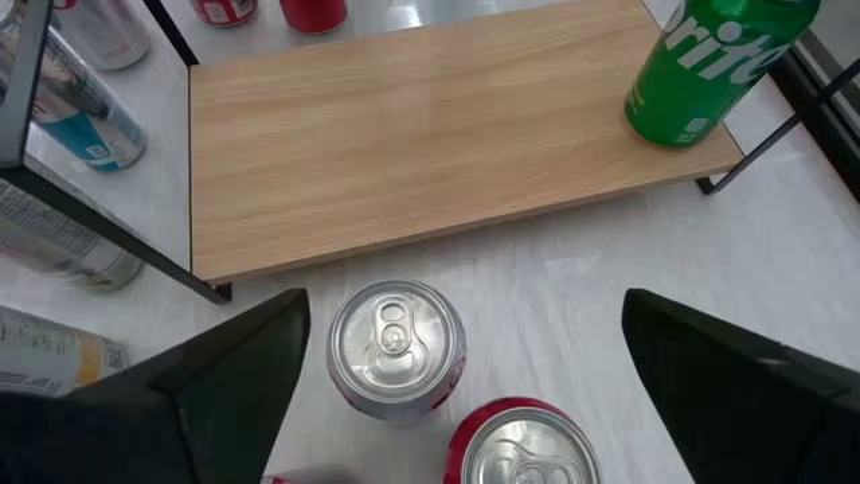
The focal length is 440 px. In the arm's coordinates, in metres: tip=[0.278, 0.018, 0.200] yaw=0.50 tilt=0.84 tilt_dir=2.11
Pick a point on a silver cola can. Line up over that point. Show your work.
Silver cola can: pixel (395, 335)
Where the gripper would land: (457, 379)
Error right in the picture ≈ -0.026 m
Error up in the picture ≈ 0.017 m
Picture right, in the arm's axes = (cos(yaw), sin(yaw)) = (cos(0.50), sin(0.50)) = (0.878, 0.479)
Picture up, in the arm's axes = (-sin(yaw), cos(yaw)) = (-0.479, 0.878)
Move = error right × picture right + error up × picture up = -0.026 × (0.878, 0.479) + 0.017 × (-0.479, 0.878) = (-0.031, 0.002) m
New position = tip + move = (0.278, 0.018) + (-0.031, 0.002) = (0.247, 0.020) m
Distance to move = √((-0.031)² + 0.002²) = 0.031 m
Lined up before moving (within 0.02 m)? 0.031 ≥ 0.02, so no
